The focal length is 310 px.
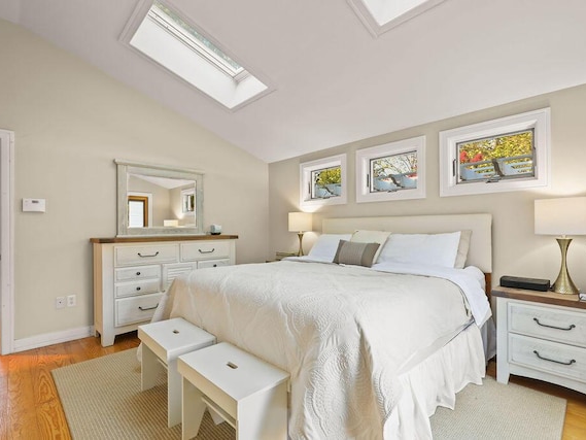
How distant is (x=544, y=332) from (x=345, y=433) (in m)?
1.59

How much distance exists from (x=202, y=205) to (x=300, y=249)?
4.67 feet

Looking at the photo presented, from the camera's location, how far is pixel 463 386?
2.03 m

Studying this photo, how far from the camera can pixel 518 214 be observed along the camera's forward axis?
100 inches

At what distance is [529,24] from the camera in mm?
1931

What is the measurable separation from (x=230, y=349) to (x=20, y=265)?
2.46 m

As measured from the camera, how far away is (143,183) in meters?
3.63

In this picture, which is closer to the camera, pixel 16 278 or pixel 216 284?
pixel 216 284

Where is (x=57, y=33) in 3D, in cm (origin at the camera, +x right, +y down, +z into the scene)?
(-221, -175, 295)

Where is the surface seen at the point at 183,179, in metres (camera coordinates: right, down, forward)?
(-1.37, -0.51, 3.95)

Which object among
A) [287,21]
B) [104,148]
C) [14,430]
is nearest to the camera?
[14,430]

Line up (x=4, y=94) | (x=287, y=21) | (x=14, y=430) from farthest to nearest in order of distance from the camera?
(x=4, y=94) → (x=287, y=21) → (x=14, y=430)

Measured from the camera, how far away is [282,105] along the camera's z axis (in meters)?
3.33

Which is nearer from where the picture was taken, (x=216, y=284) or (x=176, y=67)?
(x=216, y=284)

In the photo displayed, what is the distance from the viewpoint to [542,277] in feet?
7.95

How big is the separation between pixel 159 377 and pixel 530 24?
3349 millimetres

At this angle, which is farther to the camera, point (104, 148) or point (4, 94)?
point (104, 148)

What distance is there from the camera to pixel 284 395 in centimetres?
141

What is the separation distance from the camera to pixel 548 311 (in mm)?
2009

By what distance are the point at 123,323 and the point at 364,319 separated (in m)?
2.69

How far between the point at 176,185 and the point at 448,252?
3123 millimetres

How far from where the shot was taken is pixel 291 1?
2.15 metres

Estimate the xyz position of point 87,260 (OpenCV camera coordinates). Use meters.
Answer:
(-2.13, 0.41, 3.25)
